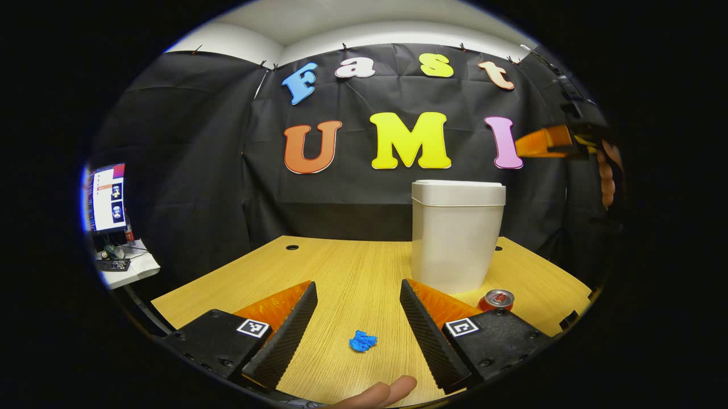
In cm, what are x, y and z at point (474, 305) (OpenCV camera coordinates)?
(24.1, 23.7, 28.2)

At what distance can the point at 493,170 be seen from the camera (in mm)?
619

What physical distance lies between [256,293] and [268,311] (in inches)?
13.90

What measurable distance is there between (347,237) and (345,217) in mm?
100

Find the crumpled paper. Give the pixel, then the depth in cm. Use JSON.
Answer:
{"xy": [362, 341], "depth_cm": 21.7}

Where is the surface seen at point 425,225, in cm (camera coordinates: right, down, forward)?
(12.4, 3.9, 34.0)

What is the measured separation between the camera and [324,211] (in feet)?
2.53

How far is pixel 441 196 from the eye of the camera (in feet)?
1.01

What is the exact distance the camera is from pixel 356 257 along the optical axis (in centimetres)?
57.9

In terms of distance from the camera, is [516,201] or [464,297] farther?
[516,201]

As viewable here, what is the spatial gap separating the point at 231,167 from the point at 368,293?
0.86 m

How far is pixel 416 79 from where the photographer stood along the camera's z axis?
661 mm

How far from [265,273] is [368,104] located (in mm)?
872

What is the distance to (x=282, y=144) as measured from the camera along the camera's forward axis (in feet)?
2.56

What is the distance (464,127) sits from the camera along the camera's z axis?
0.64m

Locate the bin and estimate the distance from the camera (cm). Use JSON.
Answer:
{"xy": [455, 238], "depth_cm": 31.7}

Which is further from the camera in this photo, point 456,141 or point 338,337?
point 456,141

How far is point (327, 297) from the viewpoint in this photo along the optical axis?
14.20 inches
